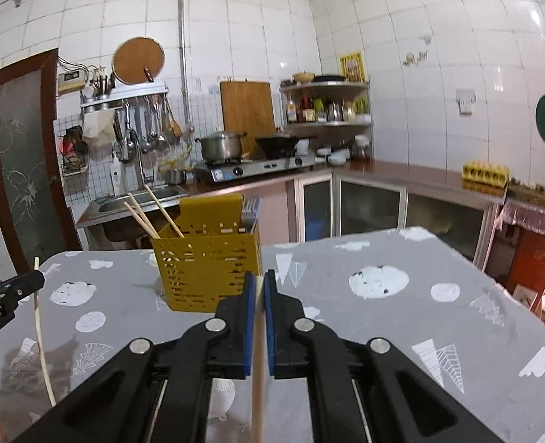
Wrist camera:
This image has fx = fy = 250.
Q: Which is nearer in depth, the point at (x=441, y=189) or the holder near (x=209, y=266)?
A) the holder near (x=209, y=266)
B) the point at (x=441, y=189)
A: A)
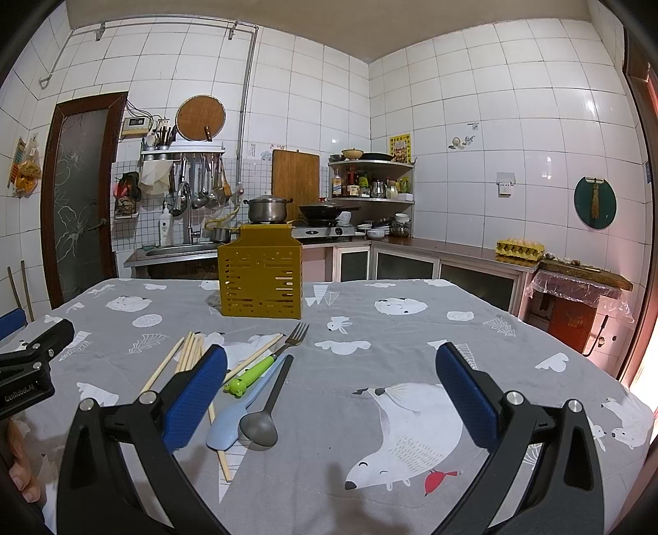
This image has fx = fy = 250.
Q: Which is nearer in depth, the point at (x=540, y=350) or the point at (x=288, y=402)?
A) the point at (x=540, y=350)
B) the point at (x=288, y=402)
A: B)
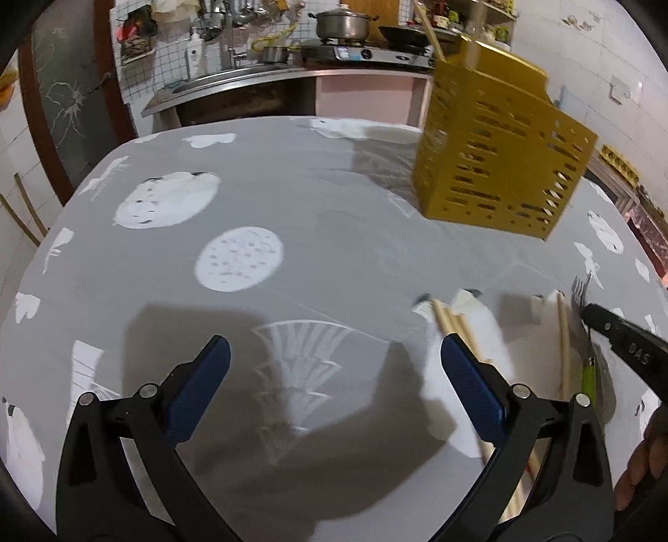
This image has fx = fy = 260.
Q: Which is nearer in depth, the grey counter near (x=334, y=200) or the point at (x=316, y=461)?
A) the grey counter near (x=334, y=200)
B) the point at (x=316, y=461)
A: B)
